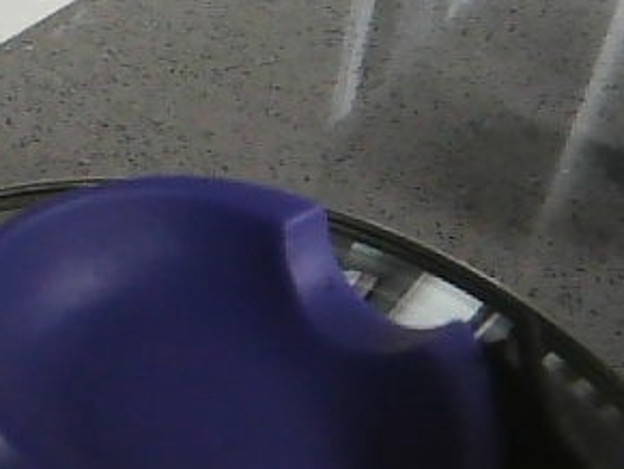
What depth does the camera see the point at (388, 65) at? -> About 49.5 centimetres
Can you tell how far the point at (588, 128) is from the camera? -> About 47.6 centimetres
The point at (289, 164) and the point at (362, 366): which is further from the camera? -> The point at (289, 164)
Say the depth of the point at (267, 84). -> About 47.3 centimetres
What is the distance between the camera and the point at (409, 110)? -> About 47.2 centimetres
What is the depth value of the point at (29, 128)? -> About 43.3 centimetres
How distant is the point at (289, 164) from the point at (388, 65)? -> About 9.0 centimetres
